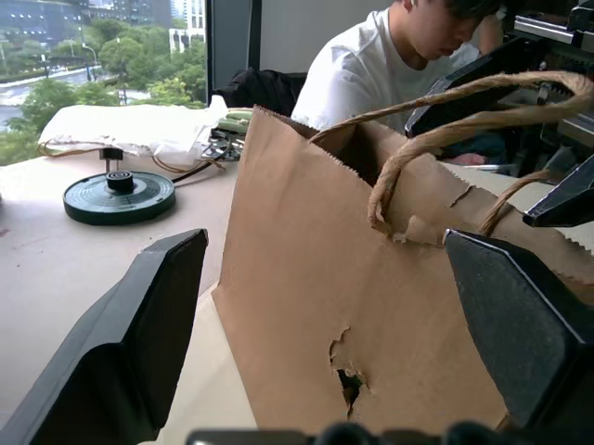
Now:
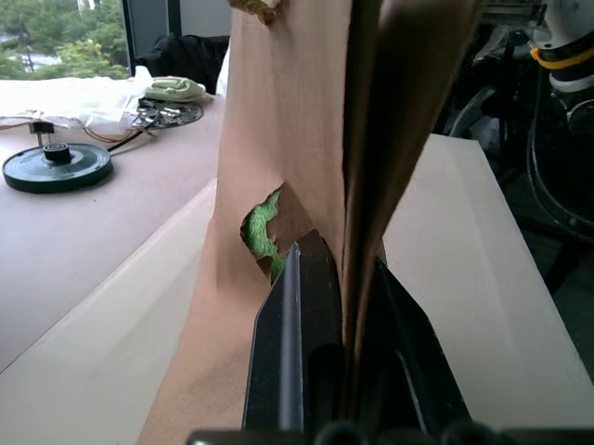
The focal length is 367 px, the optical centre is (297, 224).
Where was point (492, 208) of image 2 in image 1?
out of view
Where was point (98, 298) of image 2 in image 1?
hidden
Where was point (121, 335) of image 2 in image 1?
hidden
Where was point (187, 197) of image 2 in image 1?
hidden
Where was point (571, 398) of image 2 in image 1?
out of view
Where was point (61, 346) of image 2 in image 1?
hidden
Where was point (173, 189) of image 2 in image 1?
hidden
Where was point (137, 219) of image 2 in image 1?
hidden
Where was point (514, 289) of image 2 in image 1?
out of view
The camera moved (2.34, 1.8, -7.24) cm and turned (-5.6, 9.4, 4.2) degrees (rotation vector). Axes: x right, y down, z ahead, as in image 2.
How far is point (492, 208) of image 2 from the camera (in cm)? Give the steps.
In image 1: out of view, so can't triangulate
Estimated depth ≈ 46.2 cm
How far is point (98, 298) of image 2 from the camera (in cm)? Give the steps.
In image 1: hidden, so can't triangulate
Estimated depth ≈ 27.9 cm
